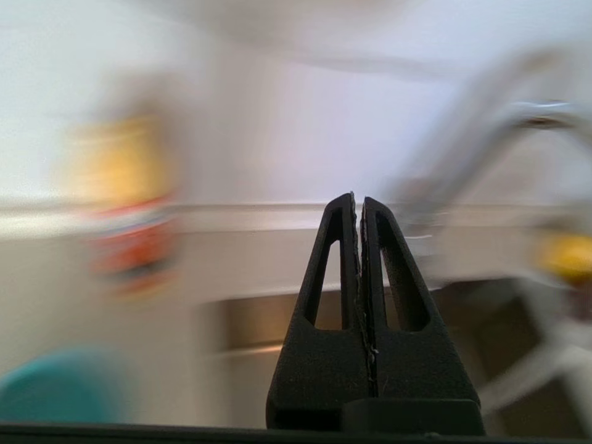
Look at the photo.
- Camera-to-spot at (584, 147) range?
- approximately 20.9 inches
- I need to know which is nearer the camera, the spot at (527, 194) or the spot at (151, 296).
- the spot at (151, 296)
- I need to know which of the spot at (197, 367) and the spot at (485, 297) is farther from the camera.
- the spot at (485, 297)
